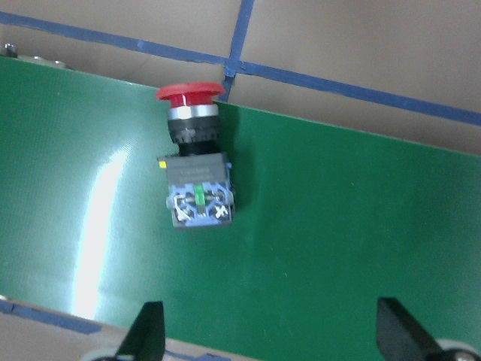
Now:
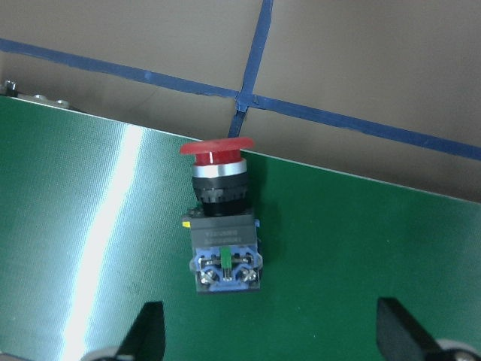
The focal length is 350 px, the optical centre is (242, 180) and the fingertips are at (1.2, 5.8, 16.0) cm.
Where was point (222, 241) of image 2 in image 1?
[196, 178]
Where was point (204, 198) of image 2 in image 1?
[178, 139]
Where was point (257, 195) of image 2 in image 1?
[230, 142]
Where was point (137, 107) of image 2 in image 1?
[131, 75]
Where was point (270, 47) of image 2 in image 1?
[256, 15]
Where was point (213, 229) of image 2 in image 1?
[187, 168]
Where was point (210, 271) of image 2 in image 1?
[186, 208]
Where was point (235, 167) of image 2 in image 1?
[207, 109]
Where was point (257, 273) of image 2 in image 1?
[228, 209]
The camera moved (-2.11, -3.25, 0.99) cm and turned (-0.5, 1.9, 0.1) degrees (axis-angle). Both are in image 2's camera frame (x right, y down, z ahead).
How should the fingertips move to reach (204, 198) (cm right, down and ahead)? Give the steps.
Same point in image 1: (178, 139)
Lens distortion: small
With the camera's turn undone = (178, 139) rotated by (0.5, -1.9, -0.1) degrees = (166, 136)
Shift in y = 136 - 198 = -62 px
Pixels from centre = 136 - 180 = -44 px
Depth = (focal length · move down - pixels from centre · move ahead) / shift = (350 · (-3.25) - (-44) · 0.99) / (-62) = (-1137.5 - (-43.56)) / (-62) = -1093.94 / (-62) = 17.6 cm
Right of the camera = (x - centre x) · depth / focal length = (204 - 242) · 17.6 / 350 = -1.9 cm
Down from the camera = (y - centre y) · depth / focal length = (198 - 180) · 17.6 / 350 = 0.9 cm
Offset = (right, down, depth) - fingertips = (-1.9, 0.9, 17.6) - (1.2, 5.8, 16.0) = (-3.1, -4.9, 1.6) cm
Between the fingers? no
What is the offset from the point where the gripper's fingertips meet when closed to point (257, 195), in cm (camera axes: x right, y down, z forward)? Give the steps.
Same point in image 1: (230, 142)
Lens distortion: small
With the camera's turn undone = (230, 142) rotated by (0.5, -1.9, -0.1) degrees = (218, 139)
Shift in y = 139 - 195 = -56 px
Pixels from centre = 139 - 180 = -41 px
Depth = (focal length · move down - pixels from centre · move ahead) / shift = (350 · (-3.25) - (-41) · 0.99) / (-56) = (-1137.5 - (-40.59)) / (-56) = -1096.91 / (-56) = 19.6 cm
Right of the camera = (x - centre x) · depth / focal length = (257 - 242) · 19.6 / 350 = 0.8 cm
Down from the camera = (y - centre y) · depth / focal length = (195 - 180) · 19.6 / 350 = 0.8 cm
Offset = (right, down, depth) - fingertips = (0.8, 0.8, 19.6) - (1.2, 5.8, 16.0) = (-0.4, -5.0, 3.6) cm
Between the fingers? no
